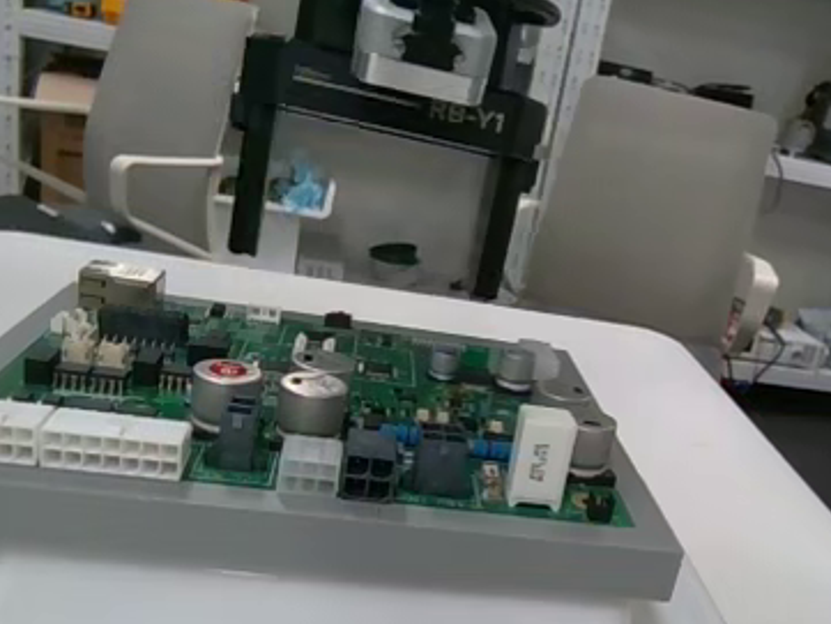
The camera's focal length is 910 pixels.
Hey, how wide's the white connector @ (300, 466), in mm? Maybe 15mm.
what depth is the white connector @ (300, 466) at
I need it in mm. It's 221mm away.
